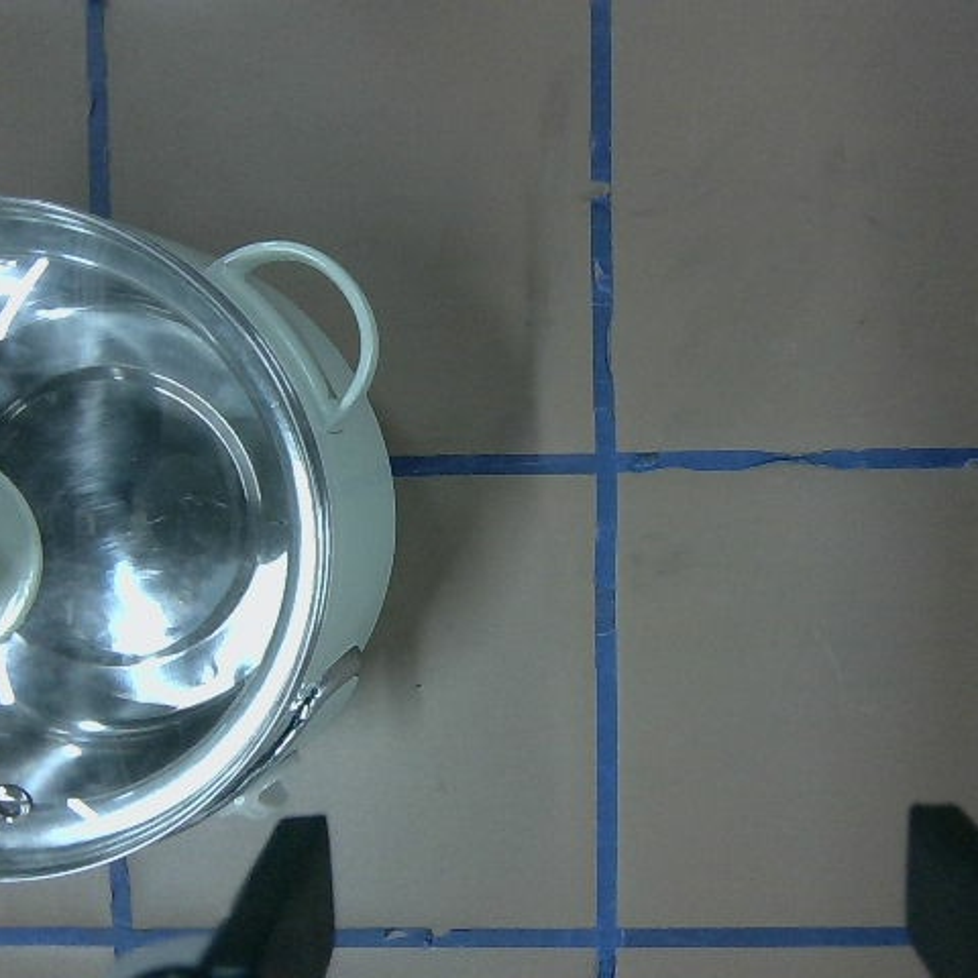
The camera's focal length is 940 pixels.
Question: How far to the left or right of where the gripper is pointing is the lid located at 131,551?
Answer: Left: 19.8cm

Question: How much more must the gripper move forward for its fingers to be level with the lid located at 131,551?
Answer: 26.6cm

